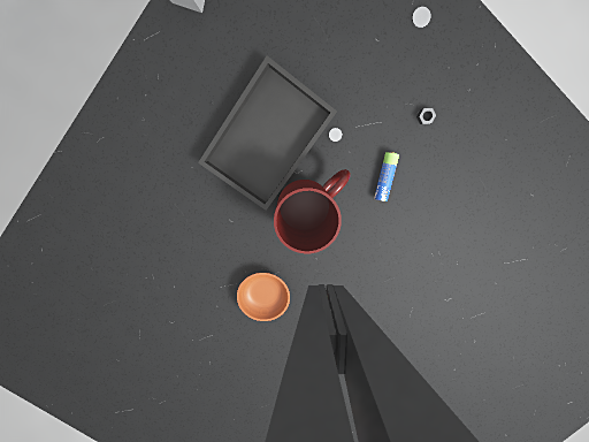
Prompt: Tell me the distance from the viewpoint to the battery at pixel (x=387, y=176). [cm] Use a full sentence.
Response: From the lens, the battery at pixel (x=387, y=176) is about 39.9 cm away.

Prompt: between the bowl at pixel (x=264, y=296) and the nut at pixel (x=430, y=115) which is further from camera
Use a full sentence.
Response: For the bowl at pixel (x=264, y=296) versus the nut at pixel (x=430, y=115), the deeper object is the bowl.

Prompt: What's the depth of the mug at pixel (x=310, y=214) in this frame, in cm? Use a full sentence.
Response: Measured from the camera, the mug at pixel (x=310, y=214) is 42.5 cm away.

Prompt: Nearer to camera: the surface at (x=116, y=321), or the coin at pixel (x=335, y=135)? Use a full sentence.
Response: Weighing the surface at (x=116, y=321) against the coin at pixel (x=335, y=135) for camera distance, the nearer is the coin at pixel (x=335, y=135).

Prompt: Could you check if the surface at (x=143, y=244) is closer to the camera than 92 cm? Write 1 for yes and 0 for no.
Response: 1

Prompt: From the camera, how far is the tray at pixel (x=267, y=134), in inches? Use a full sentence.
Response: The estimated depth of the tray at pixel (x=267, y=134) from the camera is 15.7 in.

